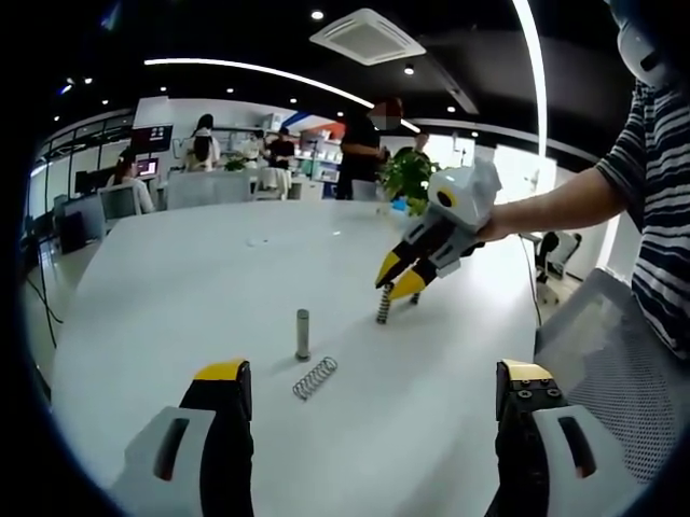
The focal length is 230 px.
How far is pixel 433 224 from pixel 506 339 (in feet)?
0.704

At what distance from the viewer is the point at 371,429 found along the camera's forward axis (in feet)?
0.499

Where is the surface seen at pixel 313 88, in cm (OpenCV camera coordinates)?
(-106.0, -364.1, 356.8)

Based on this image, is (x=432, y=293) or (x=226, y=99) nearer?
(x=432, y=293)

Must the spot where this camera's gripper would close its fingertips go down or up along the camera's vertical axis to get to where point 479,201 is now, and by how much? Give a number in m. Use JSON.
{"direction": "up", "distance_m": 0.125}

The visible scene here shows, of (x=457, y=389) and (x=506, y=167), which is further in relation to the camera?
(x=506, y=167)

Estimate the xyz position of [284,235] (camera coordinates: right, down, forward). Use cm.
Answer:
(-21.8, -8.1, 58.7)

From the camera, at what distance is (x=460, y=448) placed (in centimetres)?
13.4

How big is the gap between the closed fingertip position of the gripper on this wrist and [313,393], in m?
0.097

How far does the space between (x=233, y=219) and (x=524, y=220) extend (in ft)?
2.638

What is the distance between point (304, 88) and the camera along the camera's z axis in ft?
11.514

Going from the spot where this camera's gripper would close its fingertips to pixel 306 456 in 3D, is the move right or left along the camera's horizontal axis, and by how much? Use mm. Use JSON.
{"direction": "left", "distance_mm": 46}

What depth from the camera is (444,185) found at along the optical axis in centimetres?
22.6

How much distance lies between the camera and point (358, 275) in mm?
429

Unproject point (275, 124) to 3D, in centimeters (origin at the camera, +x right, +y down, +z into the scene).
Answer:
(-188.3, -298.0, 387.3)

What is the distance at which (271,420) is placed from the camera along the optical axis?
0.140 metres

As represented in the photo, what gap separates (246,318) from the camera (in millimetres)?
252

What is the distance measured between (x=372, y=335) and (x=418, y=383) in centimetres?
8.8

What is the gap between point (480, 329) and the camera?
0.315 meters

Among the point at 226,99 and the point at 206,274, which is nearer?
the point at 206,274

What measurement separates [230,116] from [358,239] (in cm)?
471.1

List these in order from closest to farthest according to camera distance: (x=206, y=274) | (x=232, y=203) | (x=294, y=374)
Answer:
(x=294, y=374), (x=206, y=274), (x=232, y=203)

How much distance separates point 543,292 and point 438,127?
3.833m

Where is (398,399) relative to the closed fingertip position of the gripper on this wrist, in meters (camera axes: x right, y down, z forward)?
(0.028, 0.067, 0.071)

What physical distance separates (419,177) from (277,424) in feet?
2.900

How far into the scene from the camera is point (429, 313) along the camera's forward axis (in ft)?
1.112

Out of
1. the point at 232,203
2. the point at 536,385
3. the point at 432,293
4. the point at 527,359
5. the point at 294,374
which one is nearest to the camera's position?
the point at 536,385
